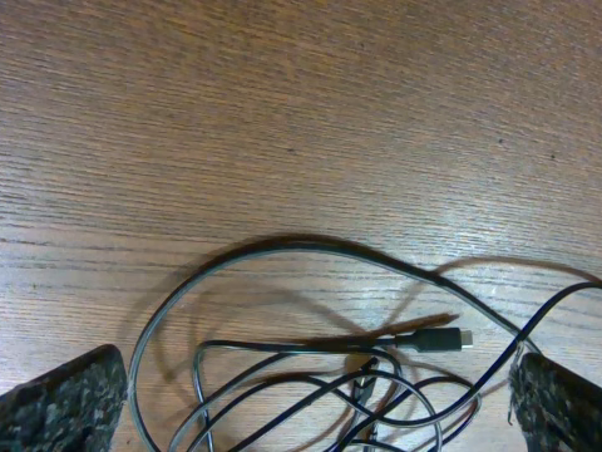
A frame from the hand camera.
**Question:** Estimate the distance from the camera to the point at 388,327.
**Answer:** 8.3 inches

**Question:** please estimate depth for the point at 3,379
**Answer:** 7.9 inches

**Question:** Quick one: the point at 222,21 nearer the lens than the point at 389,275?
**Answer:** yes

